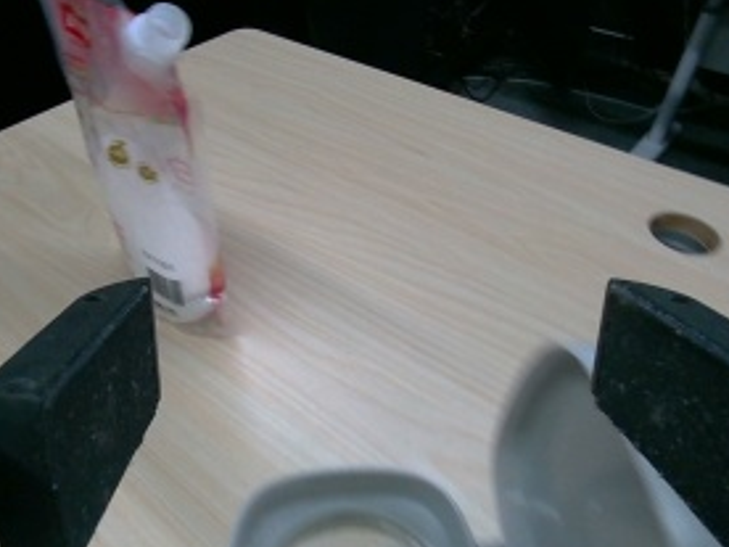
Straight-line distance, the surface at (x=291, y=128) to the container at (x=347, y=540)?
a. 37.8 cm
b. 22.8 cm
a
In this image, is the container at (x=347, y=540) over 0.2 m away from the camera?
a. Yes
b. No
a
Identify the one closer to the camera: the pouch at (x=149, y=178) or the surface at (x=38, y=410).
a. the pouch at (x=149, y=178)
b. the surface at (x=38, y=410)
b
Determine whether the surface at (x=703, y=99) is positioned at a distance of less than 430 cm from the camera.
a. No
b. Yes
b
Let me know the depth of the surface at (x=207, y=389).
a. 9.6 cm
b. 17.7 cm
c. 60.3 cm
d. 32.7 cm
d
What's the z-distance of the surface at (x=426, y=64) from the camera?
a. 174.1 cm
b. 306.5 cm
a
